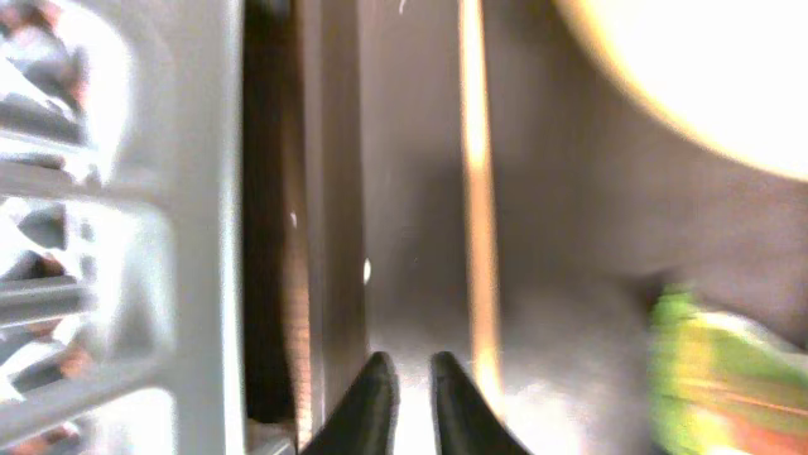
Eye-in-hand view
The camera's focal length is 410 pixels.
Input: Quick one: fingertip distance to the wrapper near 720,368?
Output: approximately 9.1cm
